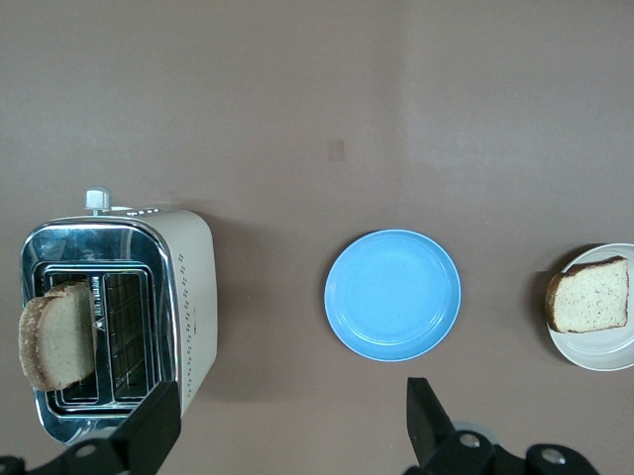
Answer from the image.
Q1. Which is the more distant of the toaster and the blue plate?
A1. the blue plate

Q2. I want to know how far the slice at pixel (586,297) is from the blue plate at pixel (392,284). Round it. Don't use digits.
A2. twenty-eight centimetres

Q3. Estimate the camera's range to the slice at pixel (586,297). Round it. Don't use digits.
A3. fifty-five centimetres

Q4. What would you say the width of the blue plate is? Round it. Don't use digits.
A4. twenty centimetres

